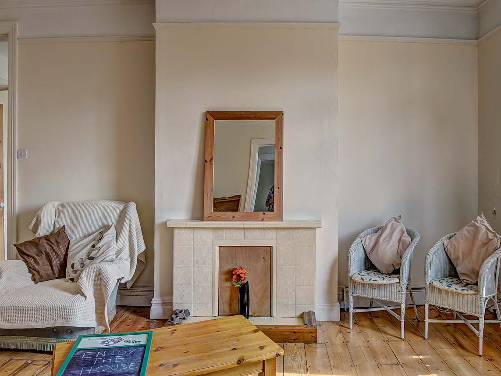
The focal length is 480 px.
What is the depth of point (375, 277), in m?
3.758
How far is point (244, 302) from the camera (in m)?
3.646
